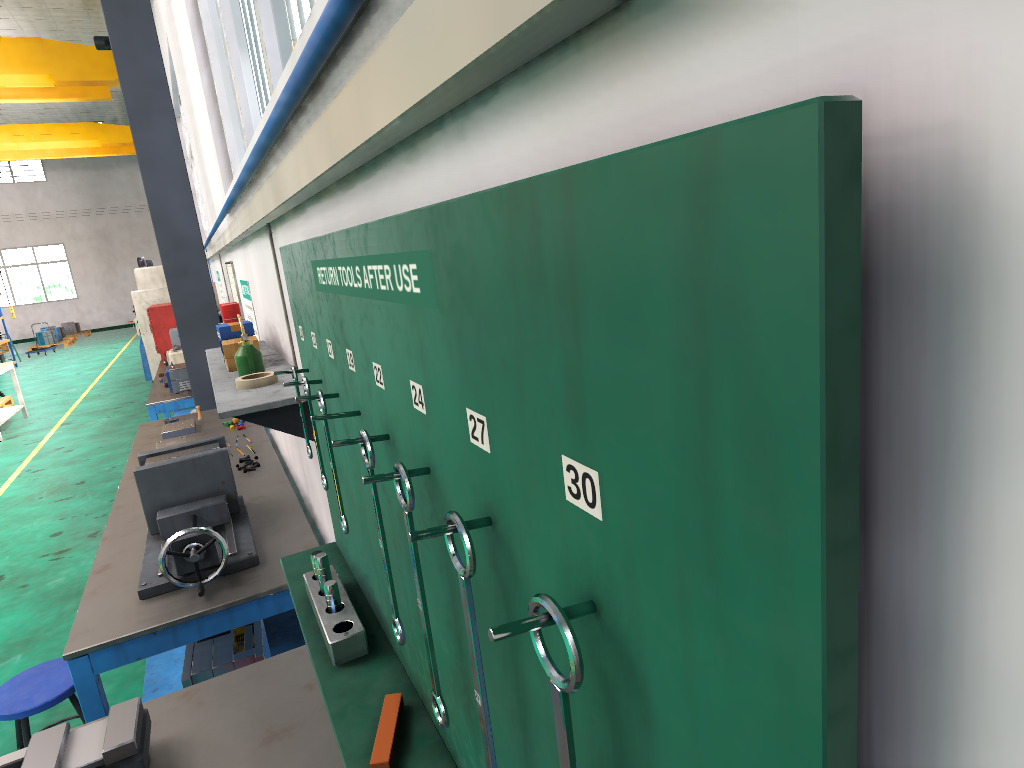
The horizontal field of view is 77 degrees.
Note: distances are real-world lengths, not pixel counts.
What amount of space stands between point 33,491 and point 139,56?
156.75 inches

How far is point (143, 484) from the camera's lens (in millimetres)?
2206

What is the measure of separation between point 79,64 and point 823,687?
1424.3cm

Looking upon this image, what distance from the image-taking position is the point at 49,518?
506.3 cm

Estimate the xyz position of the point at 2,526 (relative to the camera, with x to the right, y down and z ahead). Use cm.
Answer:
(-396.7, 111.0, 501.0)

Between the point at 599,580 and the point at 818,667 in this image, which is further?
the point at 599,580

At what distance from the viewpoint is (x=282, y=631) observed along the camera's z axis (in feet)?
9.129

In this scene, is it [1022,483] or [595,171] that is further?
[595,171]

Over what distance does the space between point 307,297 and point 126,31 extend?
4.128 m

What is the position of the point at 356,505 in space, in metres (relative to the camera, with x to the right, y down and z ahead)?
(-0.279, 0.218, 1.154)

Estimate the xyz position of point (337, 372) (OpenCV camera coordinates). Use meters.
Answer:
(-0.285, -0.019, 1.052)

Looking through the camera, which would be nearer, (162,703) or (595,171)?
(595,171)

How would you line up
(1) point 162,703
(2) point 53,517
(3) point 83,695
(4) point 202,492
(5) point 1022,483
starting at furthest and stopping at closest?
(2) point 53,517, (4) point 202,492, (3) point 83,695, (1) point 162,703, (5) point 1022,483

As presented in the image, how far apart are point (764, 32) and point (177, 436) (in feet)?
13.511

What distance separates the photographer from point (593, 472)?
1.199 feet

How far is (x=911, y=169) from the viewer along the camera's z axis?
0.738ft

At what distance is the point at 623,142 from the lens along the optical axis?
0.362 m

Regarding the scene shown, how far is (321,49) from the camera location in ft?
2.303

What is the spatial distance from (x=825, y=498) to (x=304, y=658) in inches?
62.19

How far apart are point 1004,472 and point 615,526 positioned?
184 mm

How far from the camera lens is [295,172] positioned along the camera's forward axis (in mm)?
1082

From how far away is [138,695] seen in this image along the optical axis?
9.147 ft

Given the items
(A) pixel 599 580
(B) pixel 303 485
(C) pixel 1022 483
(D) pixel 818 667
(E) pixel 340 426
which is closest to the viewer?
(C) pixel 1022 483
